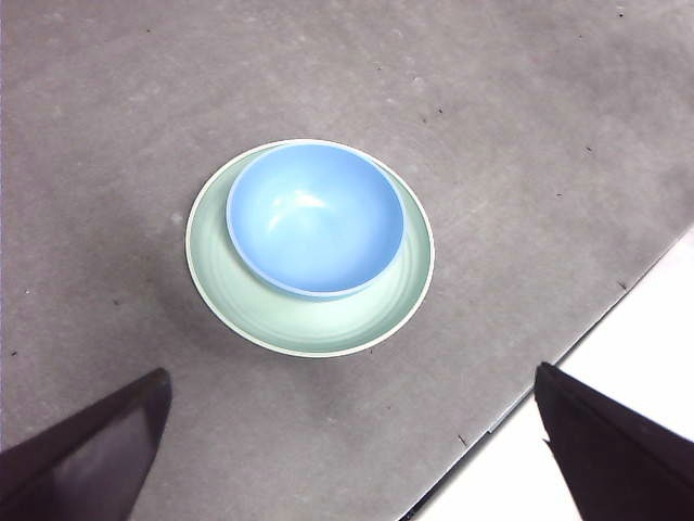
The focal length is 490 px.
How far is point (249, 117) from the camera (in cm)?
47.6
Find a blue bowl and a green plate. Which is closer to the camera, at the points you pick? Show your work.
Blue bowl: pixel (317, 214), depth: about 43.1 cm
Green plate: pixel (283, 322), depth: about 37.6 cm
Depths: 37.6 < 43.1
Closer to the camera: green plate
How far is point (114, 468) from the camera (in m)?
0.098
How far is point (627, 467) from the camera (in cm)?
8.6
